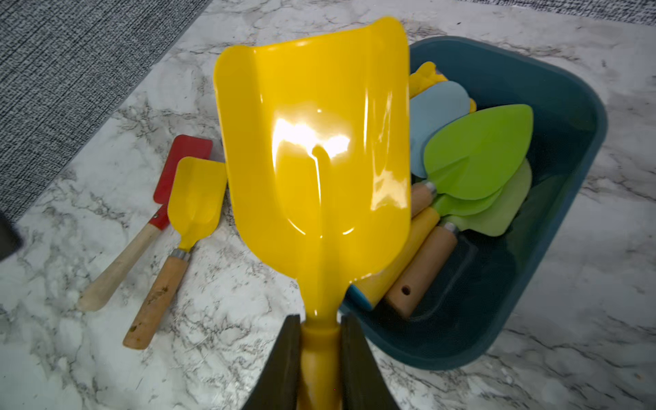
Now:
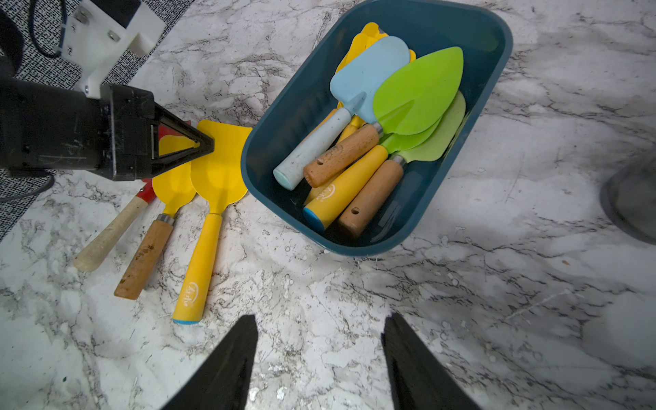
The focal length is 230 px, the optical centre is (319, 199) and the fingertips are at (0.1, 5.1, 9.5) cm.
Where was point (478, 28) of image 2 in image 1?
[558, 91]
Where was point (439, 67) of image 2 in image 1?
[504, 125]
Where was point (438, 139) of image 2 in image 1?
[500, 211]
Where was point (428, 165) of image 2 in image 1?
[486, 238]
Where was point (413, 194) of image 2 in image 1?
[465, 270]
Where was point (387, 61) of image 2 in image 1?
[443, 108]
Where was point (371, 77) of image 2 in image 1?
[423, 124]
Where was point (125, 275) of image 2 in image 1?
[136, 322]
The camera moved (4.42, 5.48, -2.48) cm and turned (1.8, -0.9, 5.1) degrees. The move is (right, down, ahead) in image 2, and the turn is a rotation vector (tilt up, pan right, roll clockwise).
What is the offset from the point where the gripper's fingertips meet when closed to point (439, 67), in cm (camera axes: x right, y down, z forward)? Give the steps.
Same point in image 1: (504, 125)
Lens distortion: small
Without the rotation = (504, 125) rotated by (-1.8, 0.9, -5.1) degrees = (501, 116)
Parallax in x = 501 - 439 = 62 px
Pixels from centre = 501 - 319 = 182 px
Depth = (focal length × move right - pixels from centre × move ahead) / parallax = (230 × 4.42 - 182 × (-2.48)) / 62 = (1016.6 - (-451.36)) / 62 = 1467.96 / 62 = 23.7 cm
Right of the camera ≈ 12.4 cm
Down from the camera ≈ -12.7 cm
Offset = (right, down, depth) - fingertips = (12.4, -12.7, 23.7) - (0.1, 5.1, 9.5) = (12.3, -17.8, 14.2) cm
If I closed now, would that point be between the fingertips? no
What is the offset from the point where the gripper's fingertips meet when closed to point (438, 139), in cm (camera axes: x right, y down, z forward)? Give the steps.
Same point in image 1: (500, 211)
Lens distortion: small
Without the rotation = (500, 211) rotated by (-1.8, 0.9, -5.1) degrees = (507, 202)
Parallax in x = 507 - 438 = 69 px
Pixels from centre = 507 - 319 = 188 px
Depth = (focal length × move right - pixels from centre × move ahead) / parallax = (230 × 4.42 - 188 × (-2.48)) / 69 = (1016.6 - (-466.24)) / 69 = 1482.84 / 69 = 21.5 cm
Right of the camera ≈ 11.1 cm
Down from the camera ≈ -5.2 cm
Offset = (right, down, depth) - fingertips = (11.1, -5.2, 21.5) - (0.1, 5.1, 9.5) = (11.0, -10.3, 12.0) cm
If I closed now, would that point be between the fingertips? no
